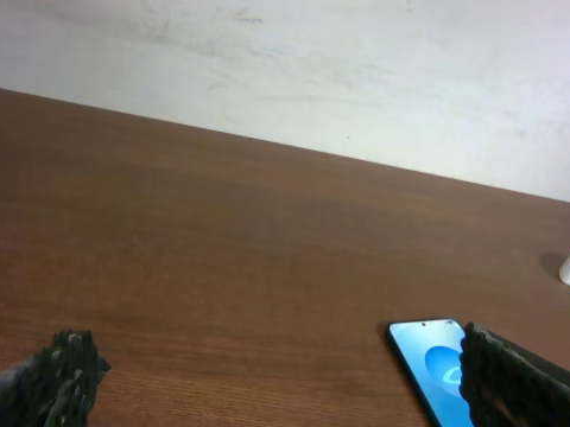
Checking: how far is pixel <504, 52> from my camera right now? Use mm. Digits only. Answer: 545
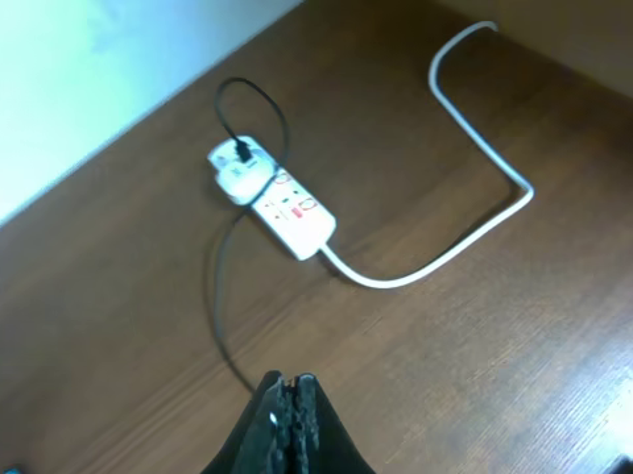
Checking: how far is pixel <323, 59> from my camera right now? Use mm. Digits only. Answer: 665
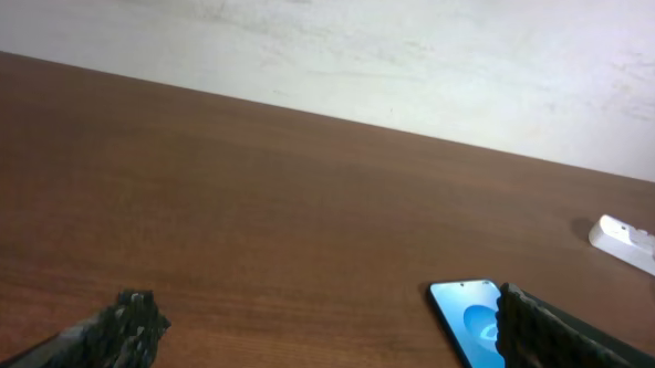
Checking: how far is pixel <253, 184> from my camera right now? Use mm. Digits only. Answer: 418
